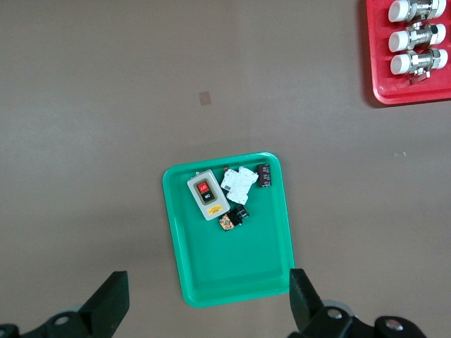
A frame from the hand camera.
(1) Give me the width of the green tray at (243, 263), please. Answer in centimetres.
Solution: 26.3 cm
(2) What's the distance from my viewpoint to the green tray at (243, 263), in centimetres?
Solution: 64.7 cm
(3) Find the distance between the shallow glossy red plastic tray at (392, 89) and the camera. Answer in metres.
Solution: 0.633 m
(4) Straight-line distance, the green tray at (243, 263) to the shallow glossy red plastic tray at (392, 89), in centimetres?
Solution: 53.7 cm
